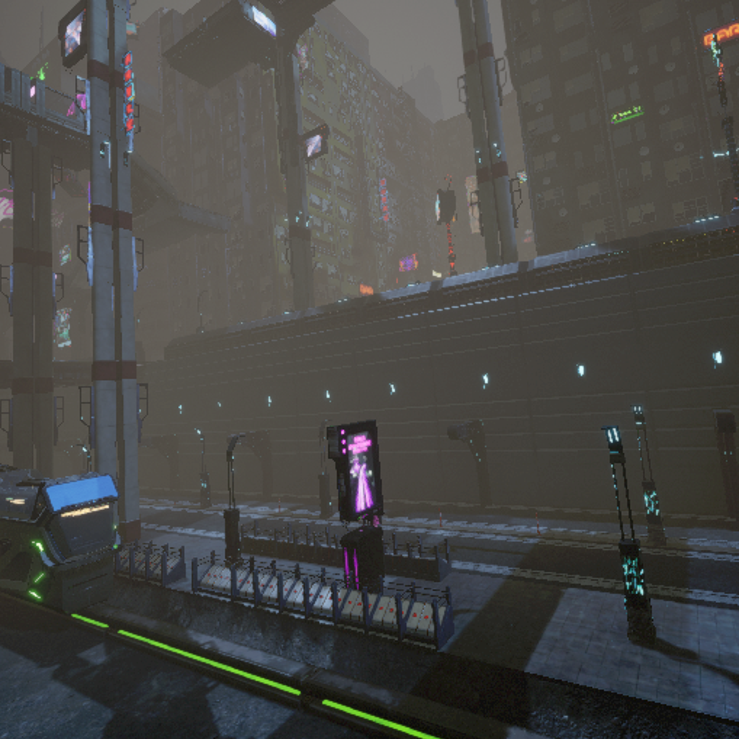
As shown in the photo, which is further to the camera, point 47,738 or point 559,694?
point 47,738

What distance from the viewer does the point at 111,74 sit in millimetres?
28923

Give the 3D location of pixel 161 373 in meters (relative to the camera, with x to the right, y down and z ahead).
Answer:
(-19.71, 0.20, 46.49)

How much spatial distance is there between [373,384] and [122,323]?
15660 mm

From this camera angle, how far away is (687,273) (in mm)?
21122

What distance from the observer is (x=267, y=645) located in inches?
636

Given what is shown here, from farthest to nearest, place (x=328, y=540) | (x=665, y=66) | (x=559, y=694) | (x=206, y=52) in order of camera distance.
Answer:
1. (x=206, y=52)
2. (x=665, y=66)
3. (x=328, y=540)
4. (x=559, y=694)

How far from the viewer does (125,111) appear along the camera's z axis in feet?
93.6

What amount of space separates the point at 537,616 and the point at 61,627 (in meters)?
18.6

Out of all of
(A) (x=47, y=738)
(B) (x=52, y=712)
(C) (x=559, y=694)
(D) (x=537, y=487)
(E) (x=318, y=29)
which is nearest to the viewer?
(C) (x=559, y=694)

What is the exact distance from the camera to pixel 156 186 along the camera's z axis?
143 ft

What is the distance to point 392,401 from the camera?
31.4 m

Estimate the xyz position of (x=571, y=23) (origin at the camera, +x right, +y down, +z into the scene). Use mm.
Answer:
(16285, -27875, 34324)

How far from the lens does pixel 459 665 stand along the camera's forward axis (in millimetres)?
12659

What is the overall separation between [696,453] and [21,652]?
94.7ft

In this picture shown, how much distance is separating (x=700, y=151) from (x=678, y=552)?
27628 mm

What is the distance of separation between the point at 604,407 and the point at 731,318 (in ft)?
23.1

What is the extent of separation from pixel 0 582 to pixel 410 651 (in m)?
19.0

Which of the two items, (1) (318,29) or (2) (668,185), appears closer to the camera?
(2) (668,185)

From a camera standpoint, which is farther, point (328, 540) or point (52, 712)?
point (328, 540)

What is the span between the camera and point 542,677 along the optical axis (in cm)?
1145

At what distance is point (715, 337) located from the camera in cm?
2074

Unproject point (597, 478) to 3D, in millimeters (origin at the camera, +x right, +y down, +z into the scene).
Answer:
(12046, 5655, 24000)
